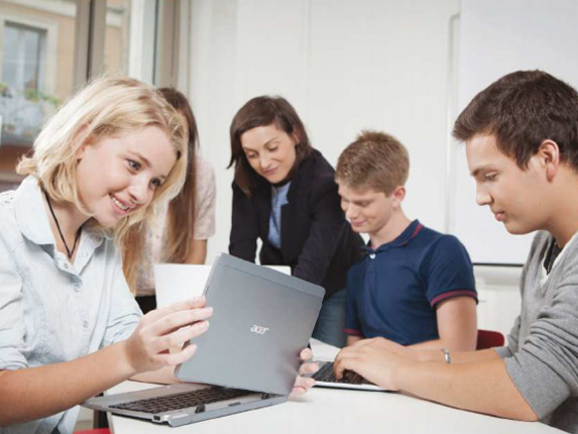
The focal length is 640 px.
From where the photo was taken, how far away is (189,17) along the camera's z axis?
12.0 feet

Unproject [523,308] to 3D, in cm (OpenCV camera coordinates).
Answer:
(46, 18, 127)

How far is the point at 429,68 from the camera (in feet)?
10.9

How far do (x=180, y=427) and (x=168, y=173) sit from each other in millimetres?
580

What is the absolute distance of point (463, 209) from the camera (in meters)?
3.00

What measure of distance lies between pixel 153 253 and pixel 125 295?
0.86m

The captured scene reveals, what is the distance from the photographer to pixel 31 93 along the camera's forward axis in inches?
126

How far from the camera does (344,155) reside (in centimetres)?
207

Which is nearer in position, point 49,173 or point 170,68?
point 49,173

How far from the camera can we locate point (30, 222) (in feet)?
3.51

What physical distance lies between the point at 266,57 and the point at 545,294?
102 inches

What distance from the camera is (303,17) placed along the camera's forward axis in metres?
3.51

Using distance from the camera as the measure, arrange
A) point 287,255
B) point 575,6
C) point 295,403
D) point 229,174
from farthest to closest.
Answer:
point 229,174 > point 575,6 > point 287,255 > point 295,403

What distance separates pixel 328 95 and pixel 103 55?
122cm

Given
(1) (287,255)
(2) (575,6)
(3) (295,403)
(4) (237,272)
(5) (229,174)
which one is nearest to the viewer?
(4) (237,272)

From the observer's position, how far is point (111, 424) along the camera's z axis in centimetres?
89

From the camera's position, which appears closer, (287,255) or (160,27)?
(287,255)

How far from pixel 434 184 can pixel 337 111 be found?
686 mm

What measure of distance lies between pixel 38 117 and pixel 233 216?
147 cm

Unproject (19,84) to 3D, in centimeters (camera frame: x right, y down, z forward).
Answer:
(-134, -66, 316)

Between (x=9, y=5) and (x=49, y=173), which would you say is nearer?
(x=49, y=173)

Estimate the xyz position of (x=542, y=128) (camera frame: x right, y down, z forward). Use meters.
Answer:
(0.44, -0.15, 1.11)

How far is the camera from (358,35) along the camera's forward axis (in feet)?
11.5
